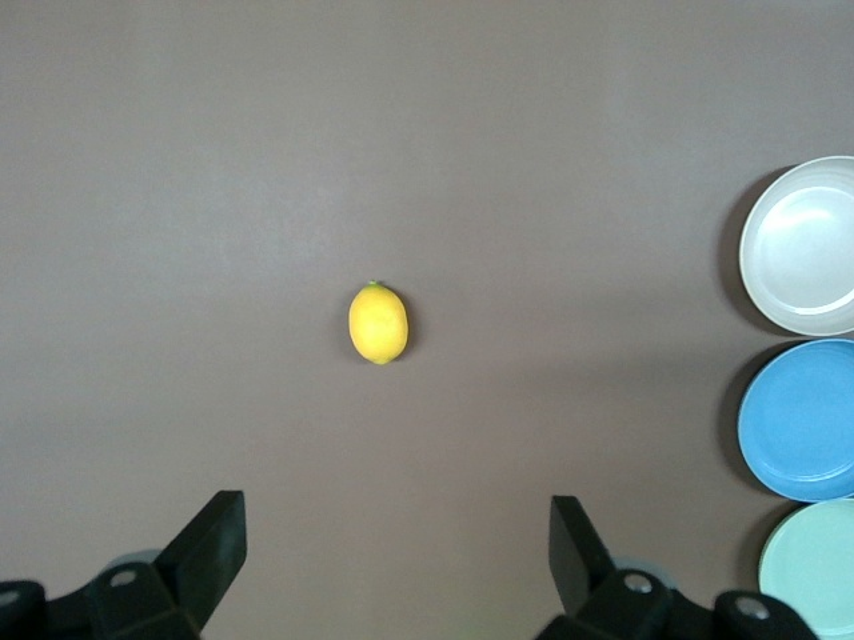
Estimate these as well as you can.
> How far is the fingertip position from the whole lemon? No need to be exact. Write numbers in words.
thirty-eight centimetres
